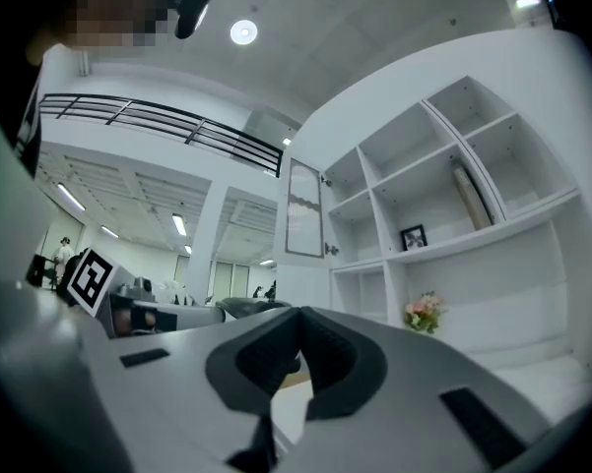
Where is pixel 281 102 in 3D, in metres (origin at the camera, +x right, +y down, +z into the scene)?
(-0.404, -3.504, 3.094)

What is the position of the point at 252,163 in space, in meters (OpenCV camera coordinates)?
(-0.778, -1.300, 2.447)

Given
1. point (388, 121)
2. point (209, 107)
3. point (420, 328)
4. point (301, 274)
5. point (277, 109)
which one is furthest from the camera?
point (277, 109)

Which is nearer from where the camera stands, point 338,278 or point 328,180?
point 338,278

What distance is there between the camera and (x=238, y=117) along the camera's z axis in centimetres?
263.5

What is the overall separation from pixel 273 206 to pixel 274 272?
4.808 m

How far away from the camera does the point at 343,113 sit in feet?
4.181

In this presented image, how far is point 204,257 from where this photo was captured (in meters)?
1.420

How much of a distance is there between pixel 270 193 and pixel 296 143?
3.214 feet

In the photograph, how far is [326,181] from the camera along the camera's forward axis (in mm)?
894

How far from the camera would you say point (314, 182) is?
838mm

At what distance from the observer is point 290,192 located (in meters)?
0.715

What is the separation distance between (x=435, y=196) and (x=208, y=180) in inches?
84.23

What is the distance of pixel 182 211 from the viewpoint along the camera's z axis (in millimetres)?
2774

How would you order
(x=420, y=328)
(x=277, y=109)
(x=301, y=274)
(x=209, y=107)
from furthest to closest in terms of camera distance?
(x=277, y=109), (x=209, y=107), (x=301, y=274), (x=420, y=328)

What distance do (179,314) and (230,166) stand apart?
2.121 m

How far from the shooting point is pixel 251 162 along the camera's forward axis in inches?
94.46

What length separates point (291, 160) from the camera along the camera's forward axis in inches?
31.08

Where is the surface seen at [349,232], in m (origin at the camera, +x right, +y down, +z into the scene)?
(0.327, -0.024, 0.882)

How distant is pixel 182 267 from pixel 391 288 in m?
6.859

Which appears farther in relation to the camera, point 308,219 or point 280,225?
point 308,219

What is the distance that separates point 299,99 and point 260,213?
4042mm

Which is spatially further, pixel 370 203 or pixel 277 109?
pixel 277 109
